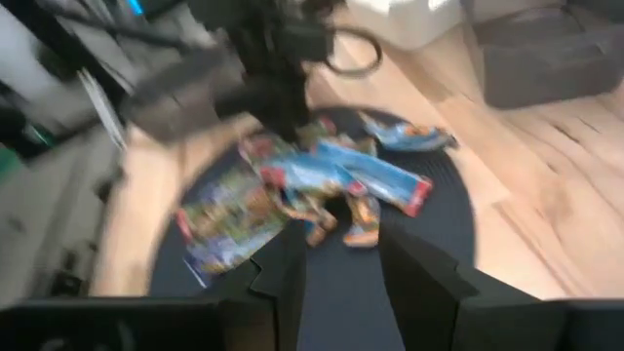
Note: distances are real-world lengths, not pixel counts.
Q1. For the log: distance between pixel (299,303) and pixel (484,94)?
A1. 362 millimeters

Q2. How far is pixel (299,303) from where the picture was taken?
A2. 89 millimeters

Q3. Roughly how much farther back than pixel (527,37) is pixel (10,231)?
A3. 1771 millimeters

